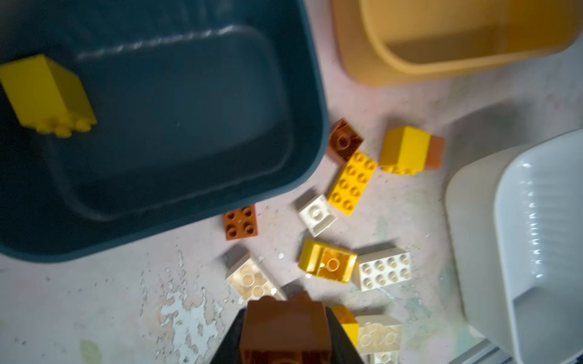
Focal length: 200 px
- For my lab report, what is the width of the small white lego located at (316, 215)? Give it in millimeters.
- approx. 34 mm
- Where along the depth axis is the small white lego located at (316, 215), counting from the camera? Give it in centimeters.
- approx. 22.7 cm
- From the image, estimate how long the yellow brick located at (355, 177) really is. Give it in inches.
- approx. 2.5 in
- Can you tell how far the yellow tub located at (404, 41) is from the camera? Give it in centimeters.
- approx. 23.0 cm
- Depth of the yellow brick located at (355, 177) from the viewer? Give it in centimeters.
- approx. 22.8 cm
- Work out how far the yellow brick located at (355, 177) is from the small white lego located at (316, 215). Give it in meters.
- approx. 0.058 m
